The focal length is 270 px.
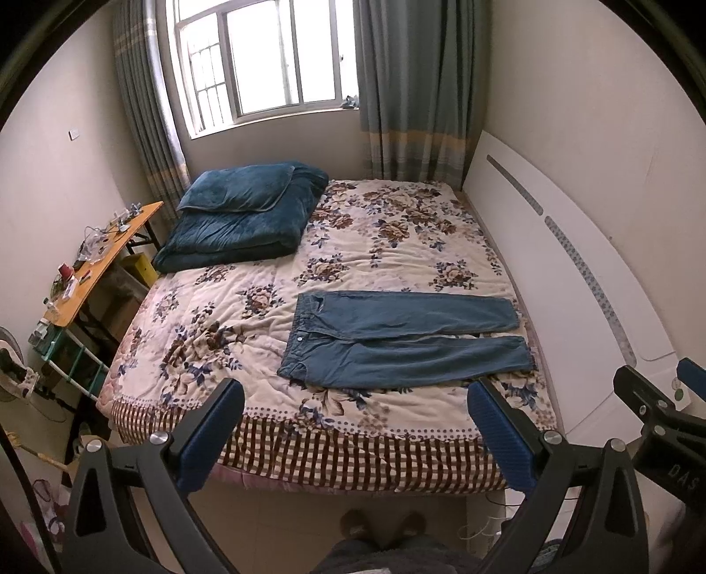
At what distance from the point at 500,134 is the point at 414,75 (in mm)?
655

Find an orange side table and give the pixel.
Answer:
(110, 254)

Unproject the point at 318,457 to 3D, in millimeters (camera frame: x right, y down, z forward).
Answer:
(-100, 424, 639)

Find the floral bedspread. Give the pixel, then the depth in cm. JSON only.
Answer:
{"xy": [212, 326], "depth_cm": 95.7}

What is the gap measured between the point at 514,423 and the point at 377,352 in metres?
0.786

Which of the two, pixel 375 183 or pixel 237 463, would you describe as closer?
pixel 237 463

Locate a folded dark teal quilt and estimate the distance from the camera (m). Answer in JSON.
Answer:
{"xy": [242, 216], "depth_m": 1.271}

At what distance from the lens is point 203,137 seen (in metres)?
1.650

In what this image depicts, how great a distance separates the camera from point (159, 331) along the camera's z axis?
0.967 meters

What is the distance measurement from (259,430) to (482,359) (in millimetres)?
735

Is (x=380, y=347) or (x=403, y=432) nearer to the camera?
(x=403, y=432)

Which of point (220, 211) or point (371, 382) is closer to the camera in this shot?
point (371, 382)

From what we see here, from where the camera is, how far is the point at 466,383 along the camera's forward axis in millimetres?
781

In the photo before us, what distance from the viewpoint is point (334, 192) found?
159.4 centimetres

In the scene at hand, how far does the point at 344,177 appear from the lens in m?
1.922

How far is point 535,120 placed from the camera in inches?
34.65

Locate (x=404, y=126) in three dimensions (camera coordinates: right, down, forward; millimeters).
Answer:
(326, -1156, 1527)

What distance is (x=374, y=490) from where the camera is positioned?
22.81 inches

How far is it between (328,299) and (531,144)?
1.228 m

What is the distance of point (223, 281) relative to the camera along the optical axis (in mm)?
1143

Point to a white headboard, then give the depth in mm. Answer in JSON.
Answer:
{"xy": [574, 282], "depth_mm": 723}
